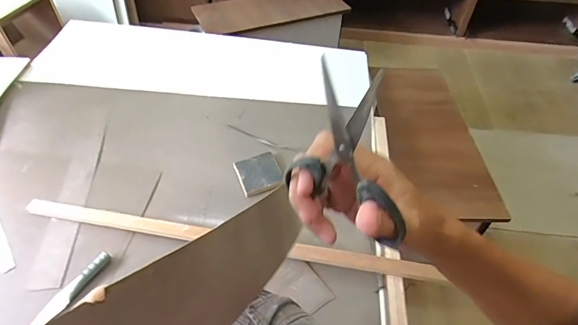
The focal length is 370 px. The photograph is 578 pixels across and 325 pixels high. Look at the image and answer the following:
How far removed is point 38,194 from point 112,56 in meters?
0.63

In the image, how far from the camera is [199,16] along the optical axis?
1803 millimetres

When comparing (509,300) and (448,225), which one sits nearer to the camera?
(448,225)

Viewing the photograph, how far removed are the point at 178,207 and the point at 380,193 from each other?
34.70 inches

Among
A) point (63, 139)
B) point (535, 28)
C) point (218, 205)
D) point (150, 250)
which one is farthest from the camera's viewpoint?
point (535, 28)

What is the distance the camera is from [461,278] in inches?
13.59

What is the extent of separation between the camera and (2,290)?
0.85m

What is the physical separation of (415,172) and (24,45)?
7.973 ft

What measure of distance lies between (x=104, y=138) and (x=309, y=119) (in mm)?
646

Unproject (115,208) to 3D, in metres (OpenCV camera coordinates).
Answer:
(-0.466, 0.125, 1.005)

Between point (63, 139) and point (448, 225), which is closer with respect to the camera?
point (448, 225)

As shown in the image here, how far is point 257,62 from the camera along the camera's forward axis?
1533mm

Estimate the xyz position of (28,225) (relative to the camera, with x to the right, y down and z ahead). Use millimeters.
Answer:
(-673, 162, 963)

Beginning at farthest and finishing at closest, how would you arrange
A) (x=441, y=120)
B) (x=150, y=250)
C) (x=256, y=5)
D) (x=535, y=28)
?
(x=535, y=28), (x=256, y=5), (x=441, y=120), (x=150, y=250)

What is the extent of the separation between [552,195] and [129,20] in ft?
7.62

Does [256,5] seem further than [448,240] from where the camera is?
Yes

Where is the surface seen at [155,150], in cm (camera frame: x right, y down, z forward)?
(-40.4, -3.5, 112.9)

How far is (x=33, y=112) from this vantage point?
4.010 feet

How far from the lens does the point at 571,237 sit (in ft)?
4.67

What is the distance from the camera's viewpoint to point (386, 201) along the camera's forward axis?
231 mm

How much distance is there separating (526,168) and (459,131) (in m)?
0.50

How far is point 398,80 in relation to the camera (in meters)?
1.41

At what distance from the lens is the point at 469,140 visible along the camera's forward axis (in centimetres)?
125.7
